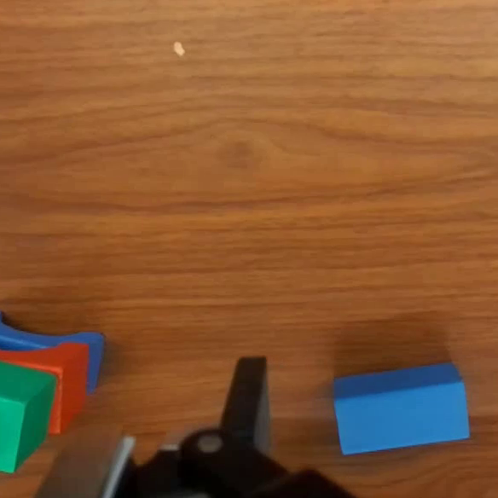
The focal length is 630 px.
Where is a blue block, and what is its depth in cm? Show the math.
Location: (400, 408)
Endpoints: (336, 417), (466, 399)
Apparent span = √((466 - 336)² + (417 - 399)²) = 131 px
Actual span ≈ 5.9 cm
Depth = focal length · actual span / apparent span = 630 · 5.9 / 131 = 28.4 cm
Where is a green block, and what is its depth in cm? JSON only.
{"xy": [14, 389], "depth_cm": 22.6}
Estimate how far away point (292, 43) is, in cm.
27.0
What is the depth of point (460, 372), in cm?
31.0
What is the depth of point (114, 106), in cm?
27.6
